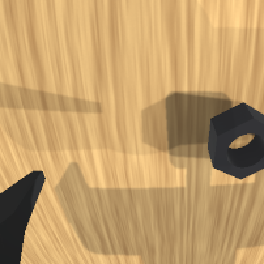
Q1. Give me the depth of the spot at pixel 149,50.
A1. The range from the camera to the spot at pixel 149,50 is 11.4 cm.

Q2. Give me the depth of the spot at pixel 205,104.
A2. The range from the camera to the spot at pixel 205,104 is 12.6 cm.

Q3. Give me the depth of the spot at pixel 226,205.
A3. The range from the camera to the spot at pixel 226,205 is 16.3 cm.

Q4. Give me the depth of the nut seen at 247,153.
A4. The range from the camera to the nut seen at 247,153 is 13.1 cm.

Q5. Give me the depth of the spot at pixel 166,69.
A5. The range from the camera to the spot at pixel 166,69 is 11.8 cm.

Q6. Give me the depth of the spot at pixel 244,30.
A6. The range from the camera to the spot at pixel 244,30 is 10.4 cm.

